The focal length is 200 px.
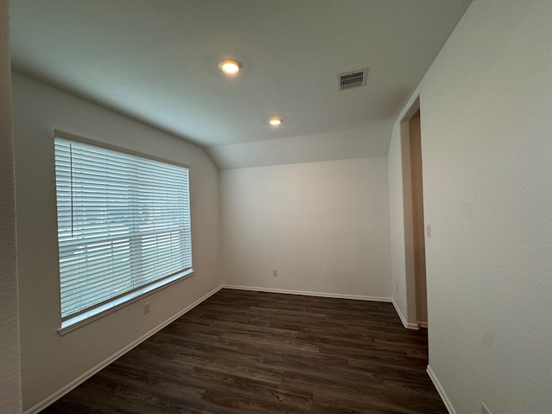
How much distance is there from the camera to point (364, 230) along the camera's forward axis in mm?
3196

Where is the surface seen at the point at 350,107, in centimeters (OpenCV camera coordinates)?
(78, -105, 210)

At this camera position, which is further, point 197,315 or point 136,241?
point 197,315

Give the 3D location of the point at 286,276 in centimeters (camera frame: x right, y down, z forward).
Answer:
(18, 122, 352)

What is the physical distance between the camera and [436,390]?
154cm

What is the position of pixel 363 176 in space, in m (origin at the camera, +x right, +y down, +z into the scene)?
(1.39, -0.48, 3.19)

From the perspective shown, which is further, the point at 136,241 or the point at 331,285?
the point at 331,285

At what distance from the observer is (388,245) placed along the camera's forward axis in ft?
10.2

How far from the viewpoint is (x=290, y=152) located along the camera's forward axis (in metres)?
3.23

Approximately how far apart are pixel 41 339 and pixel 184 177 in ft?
7.04

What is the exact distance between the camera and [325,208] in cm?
335

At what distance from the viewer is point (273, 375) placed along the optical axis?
1731 mm

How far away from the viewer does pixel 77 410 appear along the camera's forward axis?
1468mm

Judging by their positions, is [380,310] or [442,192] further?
[380,310]

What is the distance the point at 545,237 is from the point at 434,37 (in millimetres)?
1287

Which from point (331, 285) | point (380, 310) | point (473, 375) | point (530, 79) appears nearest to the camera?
point (530, 79)

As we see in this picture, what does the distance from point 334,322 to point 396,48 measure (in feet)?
9.13

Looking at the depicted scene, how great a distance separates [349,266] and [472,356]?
2095 mm

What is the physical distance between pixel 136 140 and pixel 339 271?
3.36m

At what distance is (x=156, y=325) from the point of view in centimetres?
243

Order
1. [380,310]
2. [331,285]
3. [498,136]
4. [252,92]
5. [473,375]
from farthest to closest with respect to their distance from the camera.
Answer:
[331,285] → [380,310] → [252,92] → [473,375] → [498,136]

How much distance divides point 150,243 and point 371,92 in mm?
2946

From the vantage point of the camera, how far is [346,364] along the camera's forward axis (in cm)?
183
